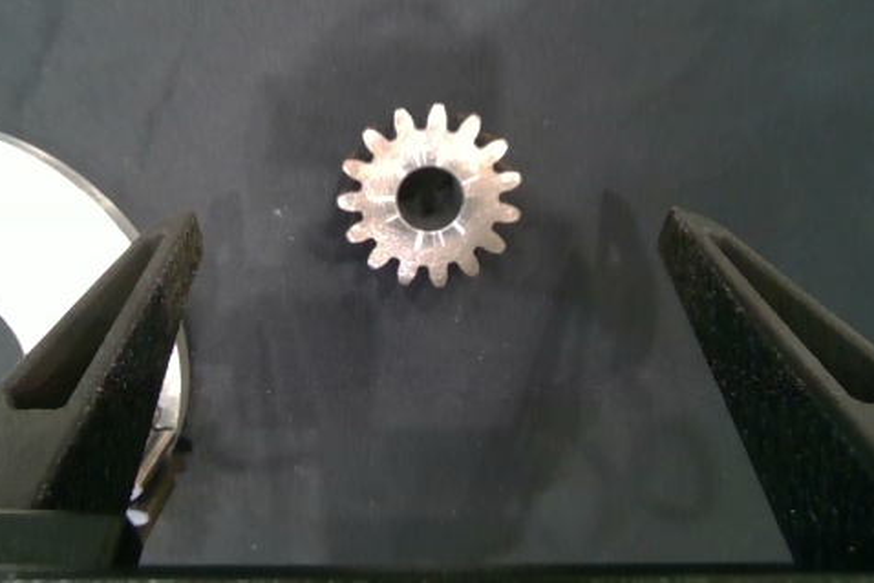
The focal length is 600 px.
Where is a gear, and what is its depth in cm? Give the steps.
Pixel: (437, 233)
Opposite edges: (429, 110), (429, 278)
Apparent size = 278 − 110 = 168 px
True size ≈ 3.9 cm
Depth = focal length × true size / apparent size = 600 × 3.9 / 168 = 13.9 cm
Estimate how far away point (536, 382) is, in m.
0.17
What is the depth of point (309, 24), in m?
0.15
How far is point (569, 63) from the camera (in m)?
0.15
